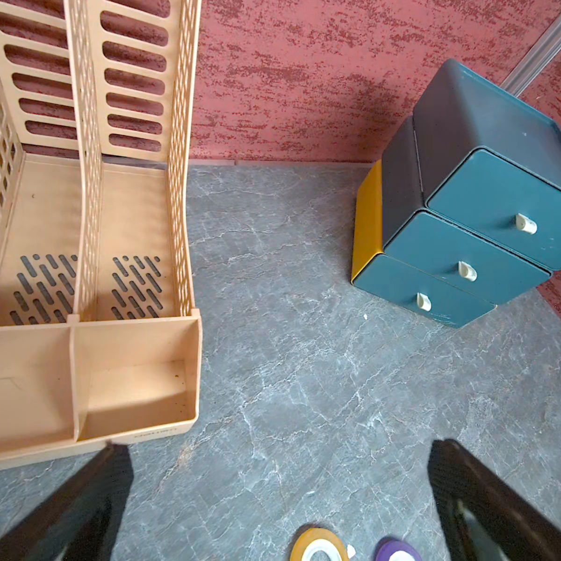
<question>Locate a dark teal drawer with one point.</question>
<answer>(506, 214)</answer>
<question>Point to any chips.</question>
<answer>no chips in view</answer>
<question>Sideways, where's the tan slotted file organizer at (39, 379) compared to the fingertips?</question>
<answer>left: 18.1 cm</answer>
